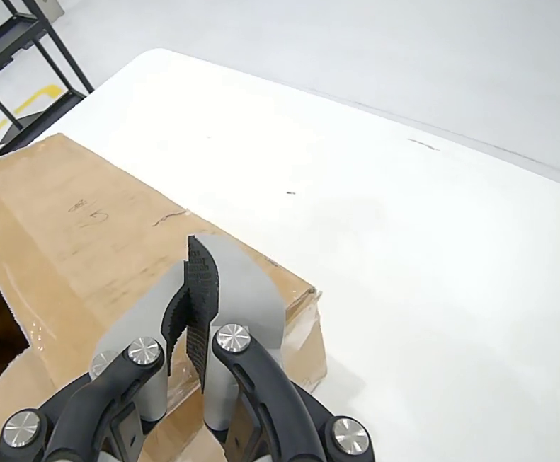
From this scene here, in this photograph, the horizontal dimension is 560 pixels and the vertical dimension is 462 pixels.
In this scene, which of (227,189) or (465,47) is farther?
(465,47)

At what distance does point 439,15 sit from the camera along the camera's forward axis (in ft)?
5.222

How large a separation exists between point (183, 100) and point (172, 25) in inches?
80.45

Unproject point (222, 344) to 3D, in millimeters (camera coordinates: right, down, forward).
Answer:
(-15, 29, 83)

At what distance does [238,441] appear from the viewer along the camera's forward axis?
8.0 centimetres

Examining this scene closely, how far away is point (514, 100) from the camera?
4.074 feet

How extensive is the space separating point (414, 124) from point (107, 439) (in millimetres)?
1353

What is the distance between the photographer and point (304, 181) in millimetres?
418

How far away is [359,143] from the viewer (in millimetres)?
433

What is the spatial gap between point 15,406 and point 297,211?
0.312 metres

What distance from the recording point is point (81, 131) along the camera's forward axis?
606 millimetres

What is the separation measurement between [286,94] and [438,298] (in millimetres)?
348

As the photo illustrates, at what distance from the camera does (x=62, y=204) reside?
22.7 centimetres

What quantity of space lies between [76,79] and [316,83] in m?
1.735

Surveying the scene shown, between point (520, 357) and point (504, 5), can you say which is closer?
point (520, 357)

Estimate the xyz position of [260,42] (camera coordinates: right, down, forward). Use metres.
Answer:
(-0.109, -0.955, 1.802)

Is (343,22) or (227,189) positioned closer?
(227,189)

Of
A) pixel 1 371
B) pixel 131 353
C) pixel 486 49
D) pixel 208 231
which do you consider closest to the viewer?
pixel 131 353

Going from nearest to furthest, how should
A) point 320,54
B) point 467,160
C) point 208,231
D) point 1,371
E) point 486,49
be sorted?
point 208,231 < point 1,371 < point 467,160 < point 486,49 < point 320,54

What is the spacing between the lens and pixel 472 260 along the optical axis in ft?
1.078

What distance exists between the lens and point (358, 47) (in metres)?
1.585

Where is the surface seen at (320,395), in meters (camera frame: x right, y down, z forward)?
(0.031, 0.137, 0.281)

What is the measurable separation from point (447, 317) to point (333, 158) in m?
0.213
